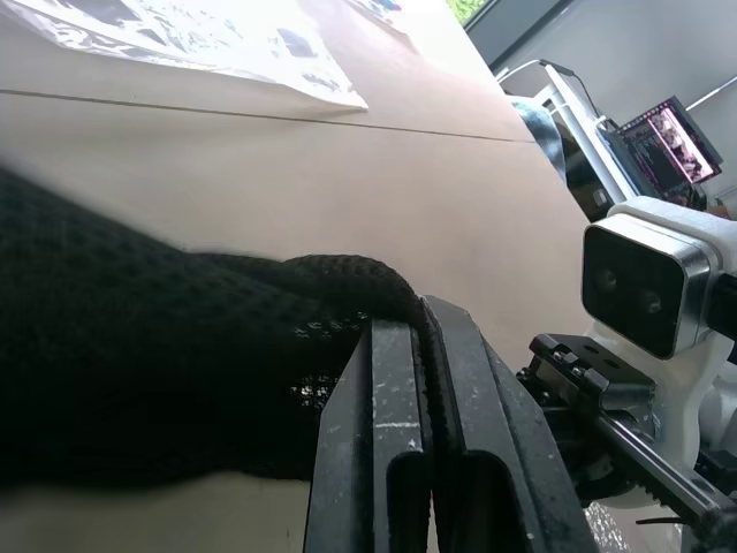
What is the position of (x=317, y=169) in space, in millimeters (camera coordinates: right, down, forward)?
(-30, -63, 262)

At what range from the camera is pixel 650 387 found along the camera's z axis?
0.154 m

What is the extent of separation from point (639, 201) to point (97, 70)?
22.3 centimetres

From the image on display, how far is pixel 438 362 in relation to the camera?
2.90 inches

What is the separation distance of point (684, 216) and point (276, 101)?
21.0cm

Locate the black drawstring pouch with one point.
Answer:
[139, 369]

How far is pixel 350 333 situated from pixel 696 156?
1.577 m

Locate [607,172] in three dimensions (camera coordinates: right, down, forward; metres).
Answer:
(0.630, -0.281, 1.190)

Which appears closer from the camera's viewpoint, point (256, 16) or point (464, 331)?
point (464, 331)

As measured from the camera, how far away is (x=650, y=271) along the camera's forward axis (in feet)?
0.474

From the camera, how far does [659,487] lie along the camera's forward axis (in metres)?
0.124

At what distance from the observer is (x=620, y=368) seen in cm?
15.9

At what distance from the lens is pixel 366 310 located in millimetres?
89

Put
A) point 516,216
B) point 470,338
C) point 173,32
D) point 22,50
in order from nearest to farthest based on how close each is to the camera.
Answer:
point 470,338 < point 22,50 < point 173,32 < point 516,216

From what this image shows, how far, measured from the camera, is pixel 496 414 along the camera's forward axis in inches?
2.52

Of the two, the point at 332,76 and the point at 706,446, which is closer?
the point at 706,446

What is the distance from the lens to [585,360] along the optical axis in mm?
159
